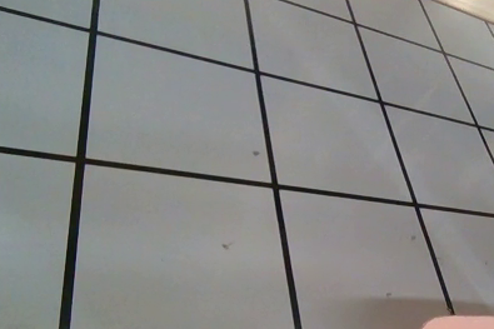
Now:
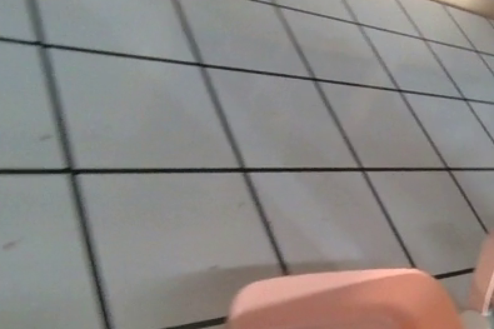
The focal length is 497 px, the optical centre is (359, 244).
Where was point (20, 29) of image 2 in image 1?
[241, 58]
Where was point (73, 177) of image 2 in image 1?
[276, 191]
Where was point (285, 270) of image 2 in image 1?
[451, 308]
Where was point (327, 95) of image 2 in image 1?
[489, 143]
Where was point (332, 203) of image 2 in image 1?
[492, 248]
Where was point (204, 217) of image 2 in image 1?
[381, 244]
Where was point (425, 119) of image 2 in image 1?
out of view
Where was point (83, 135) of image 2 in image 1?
[285, 155]
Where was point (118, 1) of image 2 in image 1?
[315, 40]
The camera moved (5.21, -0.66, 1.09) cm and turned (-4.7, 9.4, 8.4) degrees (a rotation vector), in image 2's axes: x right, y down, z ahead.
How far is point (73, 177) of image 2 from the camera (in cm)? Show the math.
In image 1: (276, 191)
Lens distortion: small
With the camera's turn undone = (276, 191) rotated by (4.7, -9.4, -8.4) degrees = (177, 166)
Parallax in x = 177 - 73 = 104 px
Pixels from centre = 177 - 359 = -182 px
Depth = (focal length * move right - pixels from centre * move ahead) / parallax = (497 * 5.21 - (-182) * 1.09) / 104 = (2589.37 - (-198.38)) / 104 = 2787.75 / 104 = 26.8 cm
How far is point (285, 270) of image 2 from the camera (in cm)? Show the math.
In image 1: (451, 308)
Lens distortion: small
With the camera's turn undone = (451, 308) rotated by (4.7, -9.4, -8.4) degrees = (374, 258)
Parallax in x = 374 - 285 = 89 px
Pixels from centre = 374 - 359 = 15 px
Depth = (focal length * move right - pixels from centre * move ahead) / parallax = (497 * 5.21 - 15 * 1.09) / 89 = (2589.37 - 16.35) / 89 = 2573.02 / 89 = 28.9 cm
